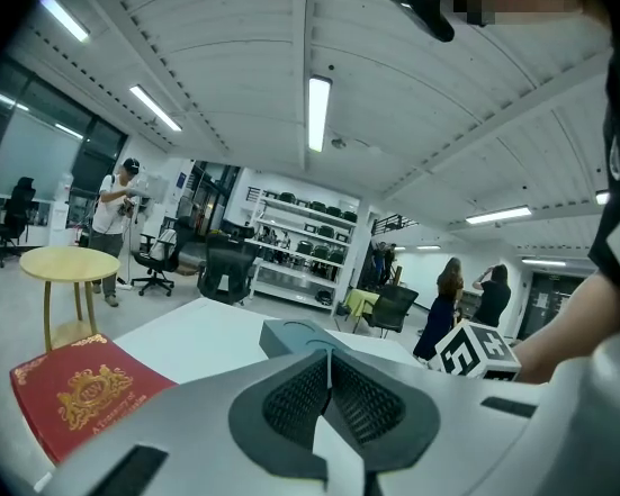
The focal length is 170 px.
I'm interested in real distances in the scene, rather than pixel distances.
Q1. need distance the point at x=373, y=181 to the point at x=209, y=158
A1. About 3.84 m.

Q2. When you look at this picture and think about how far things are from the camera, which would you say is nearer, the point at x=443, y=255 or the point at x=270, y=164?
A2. The point at x=270, y=164.

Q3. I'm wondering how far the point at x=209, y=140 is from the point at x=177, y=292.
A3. About 2.93 m.

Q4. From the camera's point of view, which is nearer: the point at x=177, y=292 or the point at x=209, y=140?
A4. The point at x=177, y=292.

